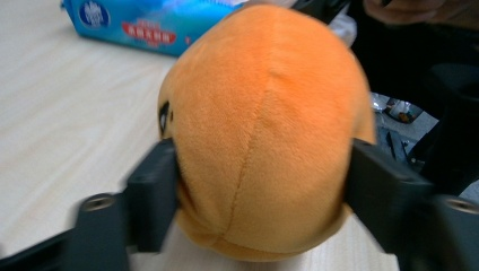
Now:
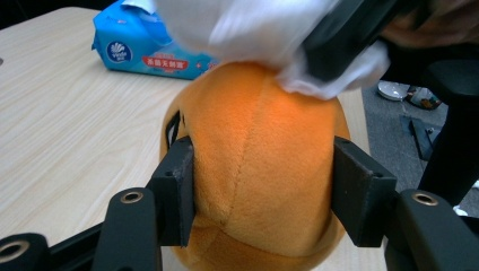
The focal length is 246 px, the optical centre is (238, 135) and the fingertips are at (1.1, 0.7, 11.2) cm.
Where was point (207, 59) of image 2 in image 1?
[198, 33]
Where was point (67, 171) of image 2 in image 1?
[7, 145]
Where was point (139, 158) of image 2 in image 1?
[106, 137]
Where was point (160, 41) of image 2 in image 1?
[145, 5]
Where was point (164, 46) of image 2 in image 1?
[149, 12]
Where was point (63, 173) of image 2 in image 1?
[2, 147]
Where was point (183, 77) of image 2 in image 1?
[169, 52]
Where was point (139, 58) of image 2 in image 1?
[118, 24]
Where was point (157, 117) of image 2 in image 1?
[134, 93]
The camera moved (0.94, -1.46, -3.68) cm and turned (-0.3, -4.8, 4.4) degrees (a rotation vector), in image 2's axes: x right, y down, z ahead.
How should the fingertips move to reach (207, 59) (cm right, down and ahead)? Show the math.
In image 1: (198, 33)
Lens distortion: small
Corrected for the turn = (198, 33) rotated by (0.3, 4.8, -4.4) degrees = (211, 35)
Parallax in y = 35 - 59 = -24 px
Pixels from centre = 35 - 135 = -100 px
Depth = (focal length * move down - pixels from centre * move ahead) / parallax = (246 * (-1.46) - (-100) * (-3.68)) / (-24) = (-359.16 - 368) / (-24) = -727.16 / (-24) = 30.3 cm
Right of the camera = (x - centre x) * depth / focal length = (207 - 238) * 30.3 / 246 = -3.8 cm
Down from the camera = (y - centre y) * depth / focal length = (59 - 135) * 30.3 / 246 = -9.4 cm
From the fingertips = (right, down, depth) - fingertips = (-3.8, -9.4, 30.3) - (1.1, 0.7, 11.2) = (-4.9, -10.1, 19.1) cm
If I closed now, would that point be between the fingertips? no
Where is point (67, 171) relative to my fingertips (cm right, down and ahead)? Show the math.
In image 1: (7, 145)
Lens distortion: small
Corrected for the turn = (7, 145) rotated by (0.3, 4.8, -4.4) degrees = (44, 159)
Parallax in x = 44 - 67 = -23 px
Pixels from centre = 44 - 238 = -194 px
Depth = (focal length * move right - pixels from centre * move ahead) / parallax = (246 * 0.94 - (-194) * (-3.68)) / (-23) = (231.24 - 713.92) / (-23) = -482.68 / (-23) = 21.0 cm
Right of the camera ≈ -14.8 cm
Down from the camera ≈ 3.1 cm
From the fingertips = (right, down, depth) - fingertips = (-14.8, 3.1, 21.0) - (1.1, 0.7, 11.2) = (-15.9, 2.4, 9.8) cm
If I closed now, would that point be between the fingertips? no
